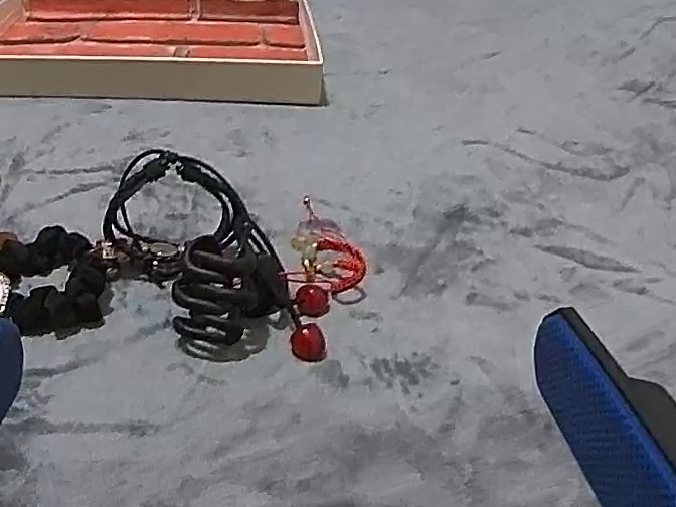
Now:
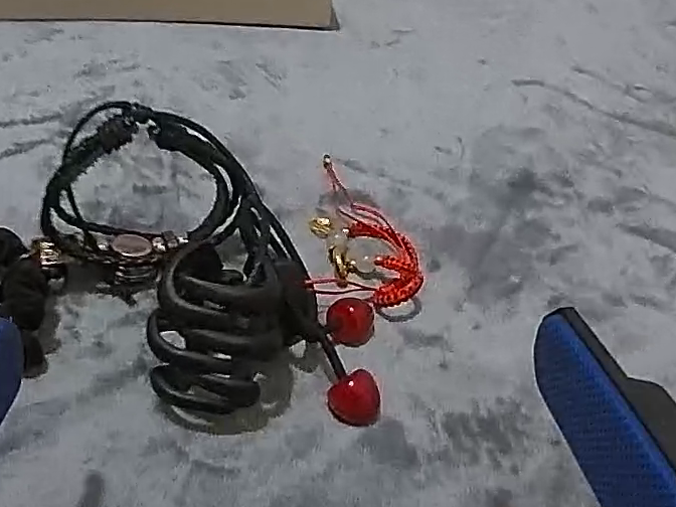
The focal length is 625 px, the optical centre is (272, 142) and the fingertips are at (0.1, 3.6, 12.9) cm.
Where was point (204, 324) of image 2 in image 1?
[209, 281]
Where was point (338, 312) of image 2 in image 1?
[303, 293]
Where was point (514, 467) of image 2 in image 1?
[419, 394]
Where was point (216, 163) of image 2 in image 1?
[223, 193]
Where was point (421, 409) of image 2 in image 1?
[356, 355]
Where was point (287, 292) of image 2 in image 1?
[264, 271]
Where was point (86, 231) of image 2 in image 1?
[133, 239]
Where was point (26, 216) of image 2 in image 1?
[91, 230]
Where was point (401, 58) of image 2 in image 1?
[374, 126]
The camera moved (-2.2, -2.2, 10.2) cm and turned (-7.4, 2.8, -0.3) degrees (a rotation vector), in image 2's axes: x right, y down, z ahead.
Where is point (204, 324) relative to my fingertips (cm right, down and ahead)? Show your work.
Same point in image 1: (209, 281)
Lens distortion: small
With the camera's turn undone = (209, 281) rotated by (7.4, -2.8, 0.3) degrees = (179, 198)
Parallax in y = 198 - 324 = -126 px
Pixels from centre = 198 - 142 = 56 px
Depth = (focal length * move down - pixels from centre * move ahead) / parallax = (625 * (-2.2) - 56 * 10.2) / (-126) = (-1375 - 571.2) / (-126) = -1946.2 / (-126) = 15.4 cm
Right of the camera: about -1.7 cm
Down from the camera: about 4.7 cm
From the fingertips = (right, down, depth) - fingertips = (-1.7, 4.7, 15.4) - (0.1, 3.6, 12.9) = (-1.8, 1.1, 2.5) cm
If I closed now, would that point be between the fingertips? no
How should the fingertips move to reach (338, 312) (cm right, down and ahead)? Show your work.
Same point in image 1: (303, 293)
Lens distortion: small
With the camera's turn undone = (303, 293) rotated by (7.4, -2.8, 0.3) degrees = (271, 210)
Parallax in y = 210 - 312 = -102 px
Pixels from centre = 210 - 142 = 68 px
Depth = (focal length * move down - pixels from centre * move ahead) / parallax = (625 * (-2.2) - 68 * 10.2) / (-102) = (-1375 - 693.6) / (-102) = -2068.6 / (-102) = 20.3 cm
Right of the camera: about 2.2 cm
Down from the camera: about 5.7 cm
From the fingertips = (right, down, depth) - fingertips = (2.2, 5.7, 20.3) - (0.1, 3.6, 12.9) = (2.1, 2.1, 7.4) cm
If I closed now, would that point be between the fingertips? no
